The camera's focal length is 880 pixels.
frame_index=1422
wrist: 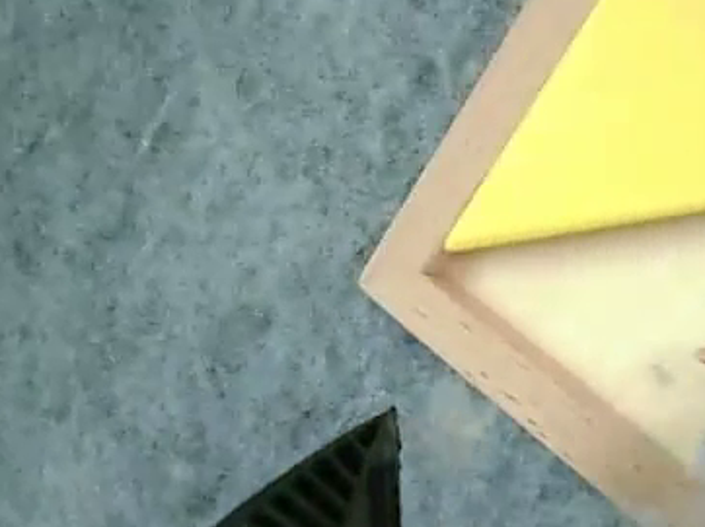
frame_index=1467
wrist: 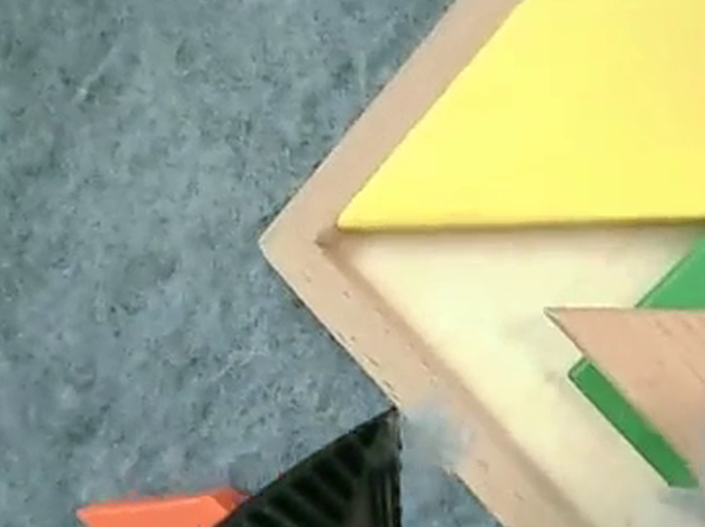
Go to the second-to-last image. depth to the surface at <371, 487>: 0.116 m
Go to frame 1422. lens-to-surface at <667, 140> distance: 0.122 m
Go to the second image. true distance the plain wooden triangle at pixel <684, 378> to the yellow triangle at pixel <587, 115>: 0.048 m
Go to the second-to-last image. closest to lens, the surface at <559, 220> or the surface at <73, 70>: the surface at <559, 220>
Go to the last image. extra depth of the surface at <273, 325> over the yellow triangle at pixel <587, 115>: 0.037 m
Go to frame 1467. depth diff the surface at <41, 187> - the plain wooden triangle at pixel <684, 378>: 0.084 m
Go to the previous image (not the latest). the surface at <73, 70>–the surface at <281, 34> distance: 0.053 m
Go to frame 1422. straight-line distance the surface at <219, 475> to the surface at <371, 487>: 0.074 m
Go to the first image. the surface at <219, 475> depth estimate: 0.182 m
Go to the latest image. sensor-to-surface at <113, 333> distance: 0.199 m
